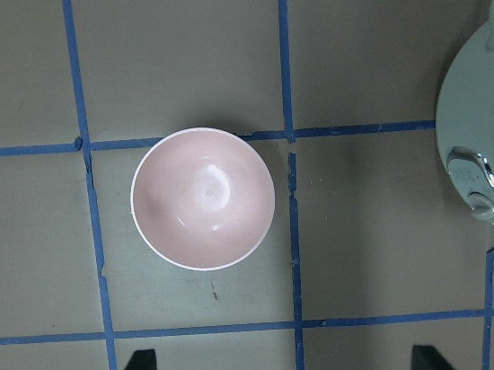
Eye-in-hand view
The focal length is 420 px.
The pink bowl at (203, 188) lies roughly 34.3 centimeters from the fingertips.
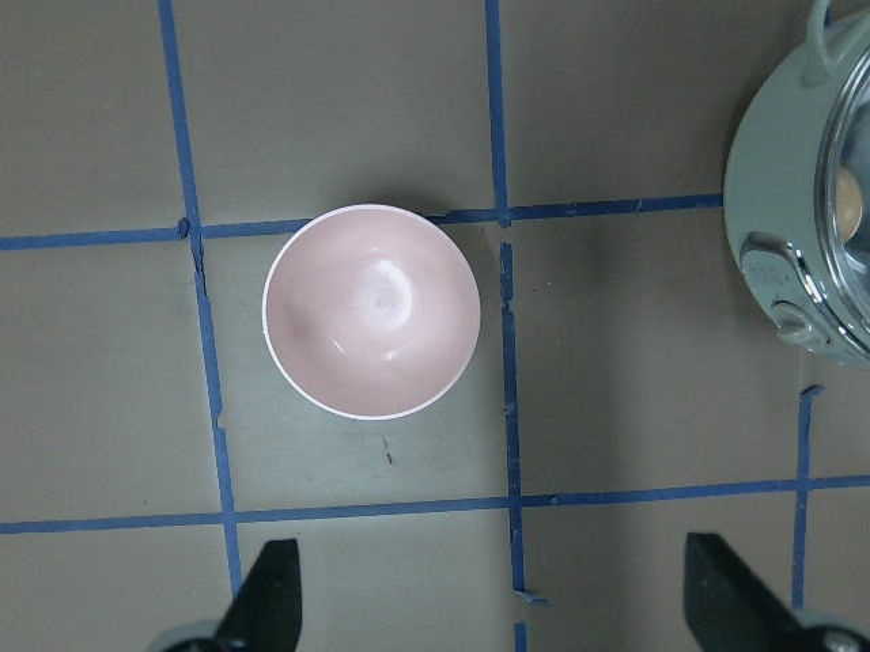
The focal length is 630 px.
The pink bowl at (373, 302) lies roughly 34.2 centimeters from the fingertips.
